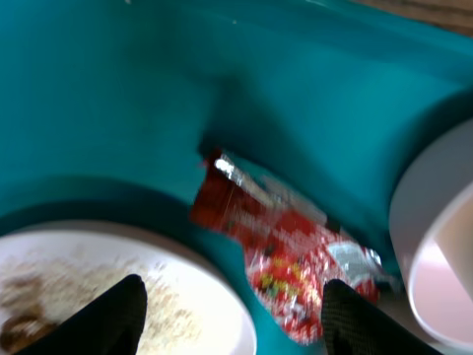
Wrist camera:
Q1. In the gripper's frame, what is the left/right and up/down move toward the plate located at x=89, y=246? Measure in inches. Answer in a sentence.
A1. Move the gripper 3.0 inches left and 1.3 inches down.

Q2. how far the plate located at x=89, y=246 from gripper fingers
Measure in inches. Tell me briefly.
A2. roughly 4.2 inches

